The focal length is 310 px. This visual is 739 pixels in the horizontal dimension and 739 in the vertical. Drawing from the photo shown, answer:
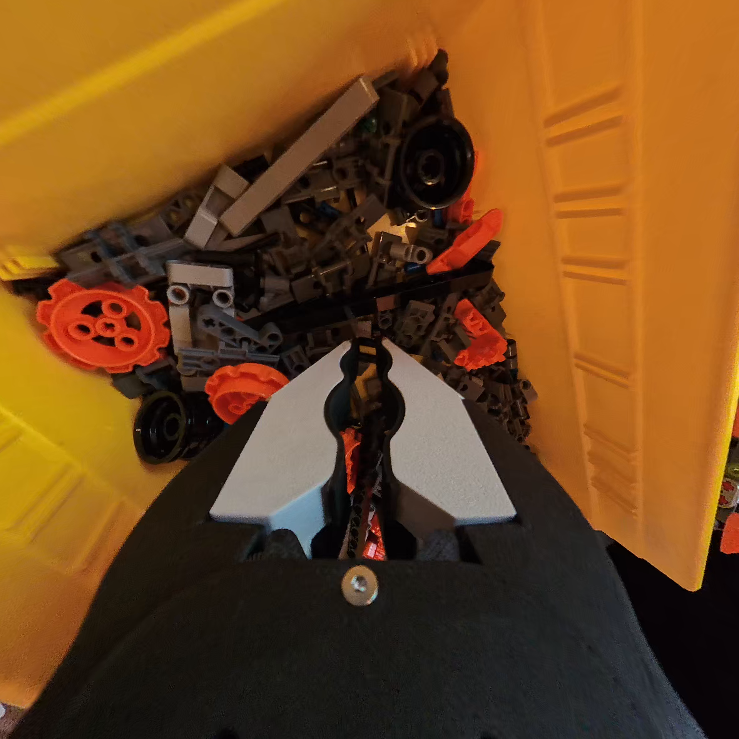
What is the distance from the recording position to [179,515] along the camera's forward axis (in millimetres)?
65

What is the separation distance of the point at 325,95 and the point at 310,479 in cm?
12.1

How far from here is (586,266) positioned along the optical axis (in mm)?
114

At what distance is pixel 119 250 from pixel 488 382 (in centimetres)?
18.6

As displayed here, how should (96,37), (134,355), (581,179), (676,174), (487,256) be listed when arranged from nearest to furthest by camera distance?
(96,37) < (676,174) < (581,179) < (134,355) < (487,256)

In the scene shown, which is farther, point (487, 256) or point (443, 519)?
point (487, 256)

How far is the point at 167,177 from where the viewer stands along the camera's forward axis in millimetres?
102

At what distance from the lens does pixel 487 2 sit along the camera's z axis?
0.094 meters

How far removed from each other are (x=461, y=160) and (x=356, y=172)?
0.136ft

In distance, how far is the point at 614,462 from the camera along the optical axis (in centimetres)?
16.1

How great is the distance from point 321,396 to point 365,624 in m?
0.061

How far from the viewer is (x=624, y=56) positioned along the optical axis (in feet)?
0.245

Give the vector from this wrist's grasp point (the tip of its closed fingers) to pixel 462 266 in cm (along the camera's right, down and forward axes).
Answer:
(4.5, -3.5, -0.6)

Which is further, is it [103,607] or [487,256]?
[487,256]

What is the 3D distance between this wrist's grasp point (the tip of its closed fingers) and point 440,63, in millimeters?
109

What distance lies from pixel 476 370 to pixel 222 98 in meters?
0.161

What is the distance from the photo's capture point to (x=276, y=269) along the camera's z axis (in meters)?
0.132

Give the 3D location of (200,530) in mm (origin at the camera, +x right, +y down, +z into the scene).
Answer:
(-34, 32, 62)

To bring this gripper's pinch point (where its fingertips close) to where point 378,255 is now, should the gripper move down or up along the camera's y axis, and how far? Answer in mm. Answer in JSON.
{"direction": "up", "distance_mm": 38}

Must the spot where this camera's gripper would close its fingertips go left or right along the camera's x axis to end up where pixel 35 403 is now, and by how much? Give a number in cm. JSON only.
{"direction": "left", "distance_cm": 11.2}

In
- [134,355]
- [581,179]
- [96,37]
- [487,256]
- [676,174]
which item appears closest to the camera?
[96,37]

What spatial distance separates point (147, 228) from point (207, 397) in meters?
0.071

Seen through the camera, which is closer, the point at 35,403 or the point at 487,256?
the point at 35,403

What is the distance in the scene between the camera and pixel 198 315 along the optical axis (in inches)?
4.83

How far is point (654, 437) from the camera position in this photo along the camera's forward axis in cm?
13.0

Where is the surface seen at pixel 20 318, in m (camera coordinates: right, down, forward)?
(-0.127, -0.018, 0.113)

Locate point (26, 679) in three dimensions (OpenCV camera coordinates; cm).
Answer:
(-8.5, 7.6, 7.6)
